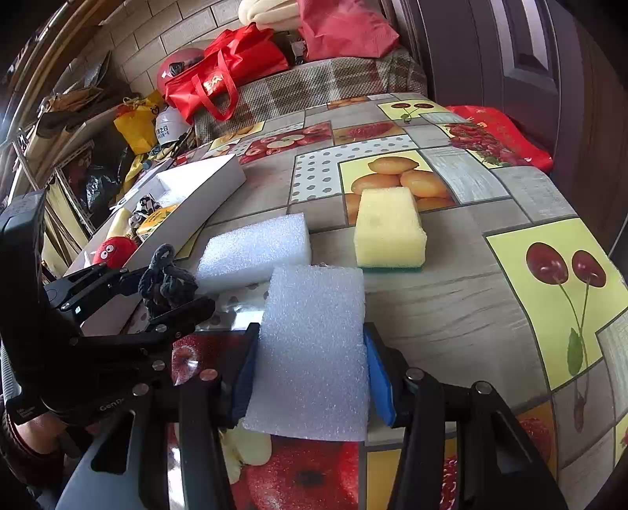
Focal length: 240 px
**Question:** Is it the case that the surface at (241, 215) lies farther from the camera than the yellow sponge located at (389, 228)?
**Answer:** Yes

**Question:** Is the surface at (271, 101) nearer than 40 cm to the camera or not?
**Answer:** No

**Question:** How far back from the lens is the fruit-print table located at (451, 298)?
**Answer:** 12.4 cm

